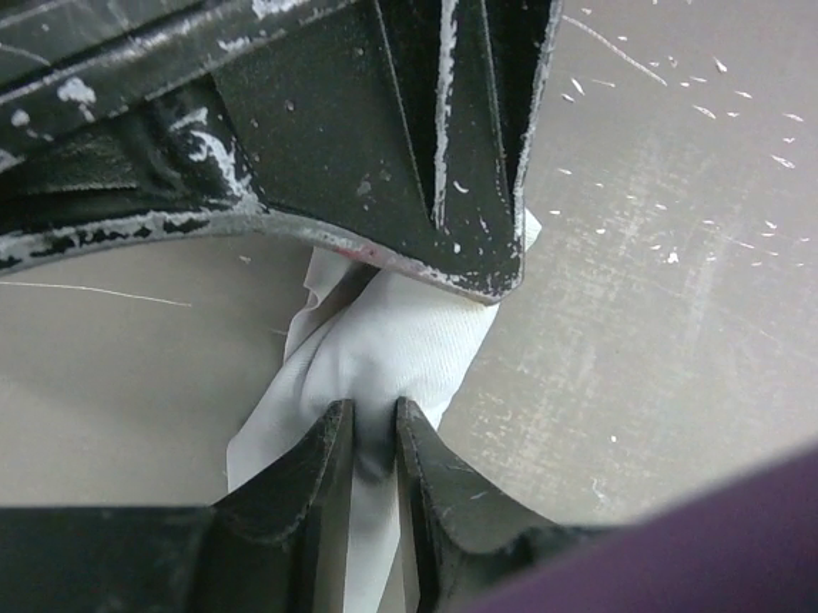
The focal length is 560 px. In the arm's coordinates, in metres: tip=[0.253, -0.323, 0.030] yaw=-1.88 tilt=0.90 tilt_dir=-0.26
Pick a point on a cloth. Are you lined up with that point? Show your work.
Cloth: at (376, 338)
Going straight down, the gripper lands at: (372, 414)
Error right in the picture ≈ 0.002 m
Error up in the picture ≈ 0.020 m
Picture right, in the arm's axes = (cos(yaw), sin(yaw)) = (cos(-1.88), sin(-1.88)) = (-0.304, -0.953)
Picture up, in the arm's axes = (-sin(yaw), cos(yaw)) = (0.953, -0.304)
Move = error right * picture right + error up * picture up = 0.002 * (-0.304, -0.953) + 0.020 * (0.953, -0.304) = (0.018, -0.008) m
New position = tip + move = (0.253, -0.323) + (0.018, -0.008) = (0.271, -0.331) m
Length of the move = sqrt(0.018^2 + (-0.008)^2) = 0.01970 m
Lined up (within 0.02 m)? 0.01970 < 0.02, so yes
